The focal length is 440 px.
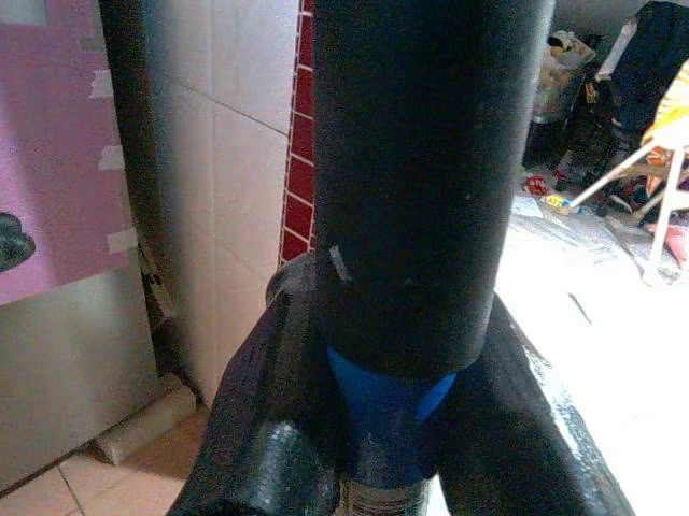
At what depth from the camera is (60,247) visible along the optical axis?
654mm

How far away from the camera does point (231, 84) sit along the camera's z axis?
59.1 cm

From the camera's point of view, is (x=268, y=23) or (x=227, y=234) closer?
(x=268, y=23)

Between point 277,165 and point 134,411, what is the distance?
2.206ft

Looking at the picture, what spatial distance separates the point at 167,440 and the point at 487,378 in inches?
41.92

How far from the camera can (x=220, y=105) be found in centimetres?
62.9

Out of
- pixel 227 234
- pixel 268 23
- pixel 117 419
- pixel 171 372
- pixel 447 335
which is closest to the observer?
pixel 447 335

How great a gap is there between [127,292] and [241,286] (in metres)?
0.223

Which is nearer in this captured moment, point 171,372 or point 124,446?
point 124,446

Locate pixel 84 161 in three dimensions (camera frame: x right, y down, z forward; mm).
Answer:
(-374, -133, 632)

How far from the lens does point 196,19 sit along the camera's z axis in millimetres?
609

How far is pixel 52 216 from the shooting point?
2.059ft

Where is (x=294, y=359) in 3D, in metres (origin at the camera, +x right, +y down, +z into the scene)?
(-0.007, 0.015, 0.061)

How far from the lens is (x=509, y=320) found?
7.0 cm

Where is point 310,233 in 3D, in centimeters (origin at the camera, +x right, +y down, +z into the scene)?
(-4.1, -2.5, 55.1)

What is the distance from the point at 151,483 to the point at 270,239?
627 mm

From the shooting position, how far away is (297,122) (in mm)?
506

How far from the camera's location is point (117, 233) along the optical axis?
2.344 ft

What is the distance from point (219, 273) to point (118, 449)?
1.463 feet

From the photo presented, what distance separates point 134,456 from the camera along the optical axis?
3.037ft

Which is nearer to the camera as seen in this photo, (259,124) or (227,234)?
(259,124)

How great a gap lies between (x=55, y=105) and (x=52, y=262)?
0.750ft

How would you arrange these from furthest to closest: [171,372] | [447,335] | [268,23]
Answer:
[171,372] > [268,23] > [447,335]
